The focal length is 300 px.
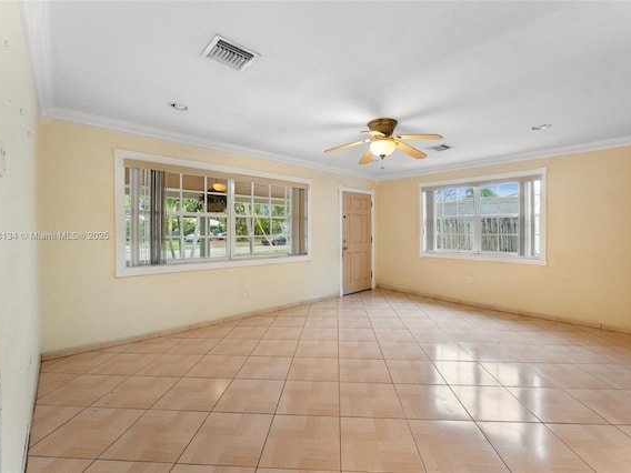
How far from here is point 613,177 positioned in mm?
3655

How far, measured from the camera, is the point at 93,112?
3.01 meters

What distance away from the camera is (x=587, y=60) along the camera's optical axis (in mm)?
1989

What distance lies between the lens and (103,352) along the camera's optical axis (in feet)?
10.2

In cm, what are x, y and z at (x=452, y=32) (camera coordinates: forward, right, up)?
(174, 80, 118)

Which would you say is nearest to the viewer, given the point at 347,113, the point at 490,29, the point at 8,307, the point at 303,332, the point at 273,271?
the point at 8,307

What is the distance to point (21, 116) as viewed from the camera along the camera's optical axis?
1.69 metres

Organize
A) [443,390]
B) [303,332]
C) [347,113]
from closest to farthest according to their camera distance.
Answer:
[443,390] → [347,113] → [303,332]

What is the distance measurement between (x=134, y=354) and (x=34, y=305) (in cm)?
100

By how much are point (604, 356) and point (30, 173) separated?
514cm

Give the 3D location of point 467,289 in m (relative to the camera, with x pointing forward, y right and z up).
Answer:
(4.99, 2.53, -0.88)

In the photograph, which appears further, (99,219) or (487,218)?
(487,218)

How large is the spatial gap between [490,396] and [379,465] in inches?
45.8

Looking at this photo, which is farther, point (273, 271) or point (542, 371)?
point (273, 271)

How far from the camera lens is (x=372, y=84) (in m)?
2.35

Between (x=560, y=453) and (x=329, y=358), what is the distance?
5.86ft

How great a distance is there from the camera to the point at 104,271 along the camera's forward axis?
3224 millimetres

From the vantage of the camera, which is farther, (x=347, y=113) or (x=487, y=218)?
(x=487, y=218)

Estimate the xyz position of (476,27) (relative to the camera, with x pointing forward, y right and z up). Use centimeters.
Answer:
(170, 91, 118)

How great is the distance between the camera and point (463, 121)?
3098 mm

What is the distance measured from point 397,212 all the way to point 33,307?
5.28 m

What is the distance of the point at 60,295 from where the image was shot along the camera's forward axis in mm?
2988

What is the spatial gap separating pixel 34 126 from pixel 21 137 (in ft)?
3.03
